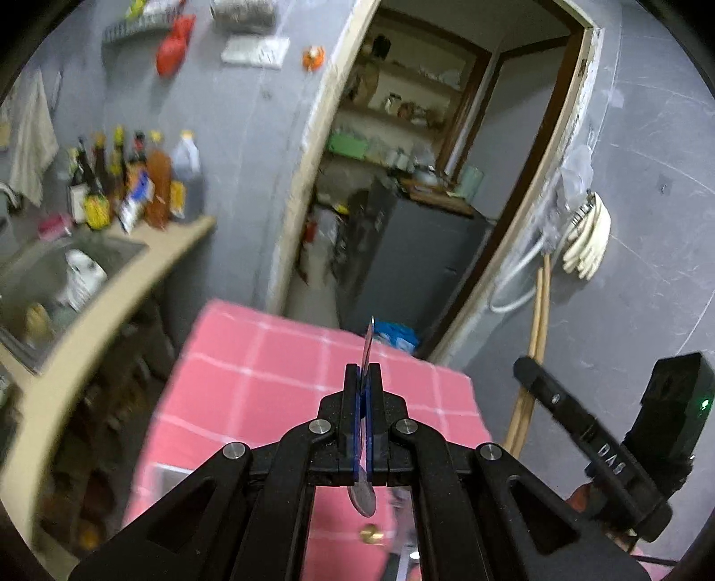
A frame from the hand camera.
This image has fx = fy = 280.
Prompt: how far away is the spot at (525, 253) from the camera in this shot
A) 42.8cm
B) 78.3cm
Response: B

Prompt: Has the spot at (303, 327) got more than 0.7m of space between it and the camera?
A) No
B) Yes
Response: A

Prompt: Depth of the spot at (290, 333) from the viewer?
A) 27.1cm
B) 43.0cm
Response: B

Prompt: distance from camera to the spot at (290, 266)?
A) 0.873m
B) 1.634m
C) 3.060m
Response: A

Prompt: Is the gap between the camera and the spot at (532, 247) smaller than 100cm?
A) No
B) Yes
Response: B

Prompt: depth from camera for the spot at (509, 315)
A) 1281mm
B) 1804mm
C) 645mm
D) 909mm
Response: D

